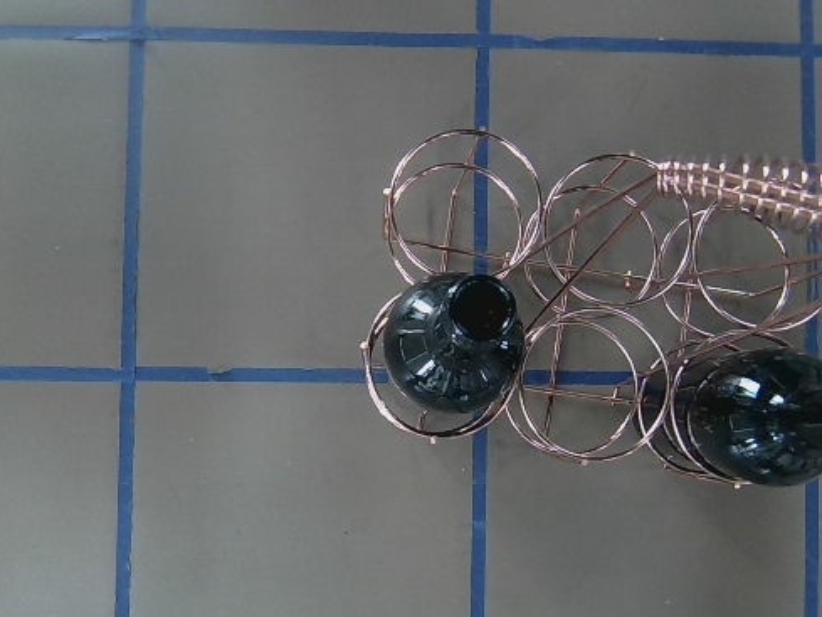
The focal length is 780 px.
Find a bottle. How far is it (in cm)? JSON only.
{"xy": [454, 332], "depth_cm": 29.1}
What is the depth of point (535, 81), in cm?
55.0
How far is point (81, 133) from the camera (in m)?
0.537
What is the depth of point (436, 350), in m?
0.362
